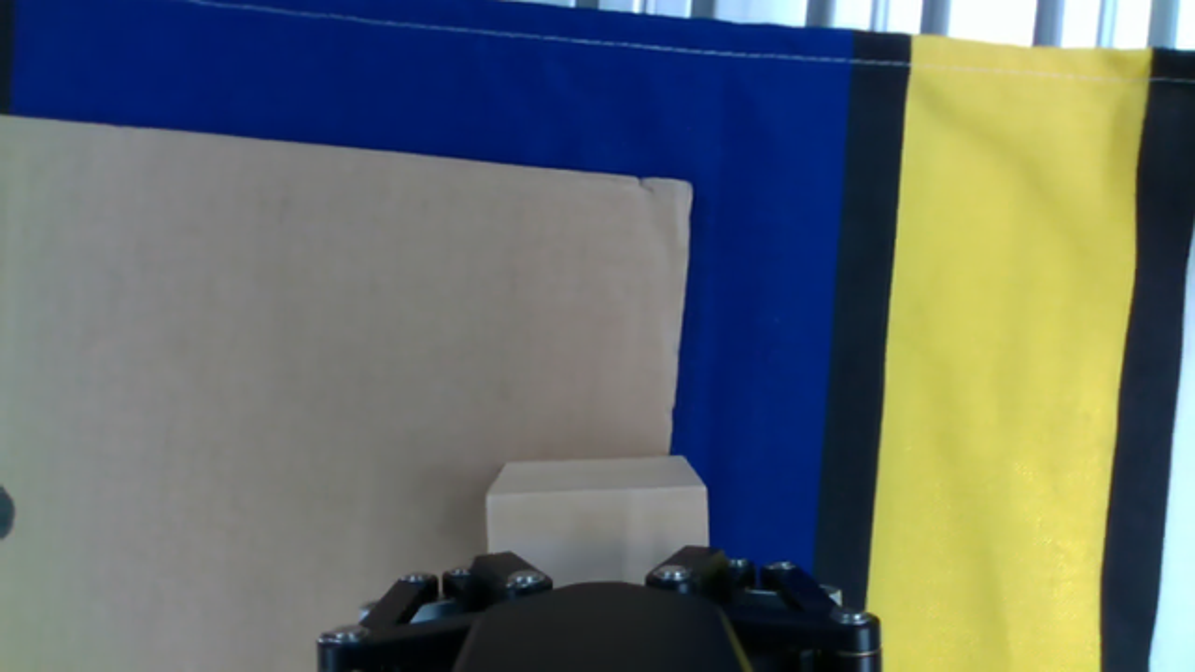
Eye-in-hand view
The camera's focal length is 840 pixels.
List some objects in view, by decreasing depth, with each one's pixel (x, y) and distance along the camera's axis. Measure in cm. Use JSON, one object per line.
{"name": "striped cloth", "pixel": [934, 350], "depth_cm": 29.0}
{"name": "cardboard sheet", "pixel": [251, 389], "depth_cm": 28.4}

